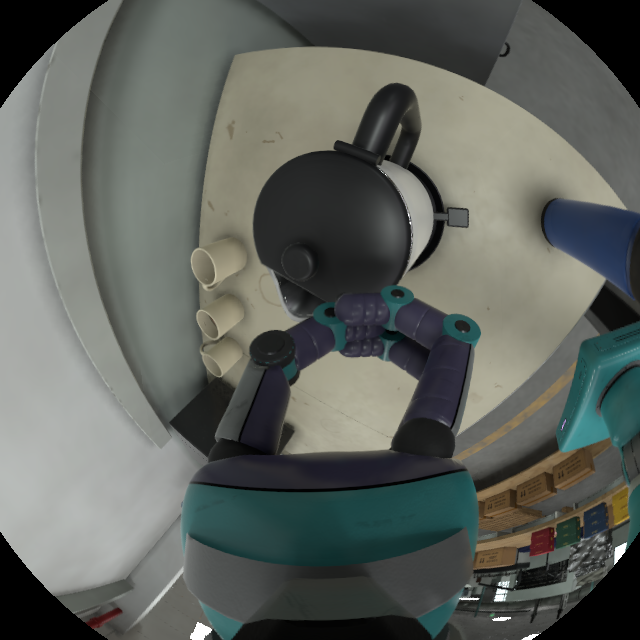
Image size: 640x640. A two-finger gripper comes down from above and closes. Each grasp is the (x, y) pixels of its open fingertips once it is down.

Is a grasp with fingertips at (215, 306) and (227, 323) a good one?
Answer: No

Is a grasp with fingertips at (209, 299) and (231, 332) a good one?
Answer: Yes

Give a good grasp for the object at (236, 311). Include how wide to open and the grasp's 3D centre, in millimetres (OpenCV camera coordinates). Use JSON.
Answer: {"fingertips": [[210, 299], [232, 329]], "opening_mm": 86, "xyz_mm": [-224, -12, 492]}

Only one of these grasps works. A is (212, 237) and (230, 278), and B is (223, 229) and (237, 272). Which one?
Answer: A

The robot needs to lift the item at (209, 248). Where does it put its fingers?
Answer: [[214, 238], [229, 280]]

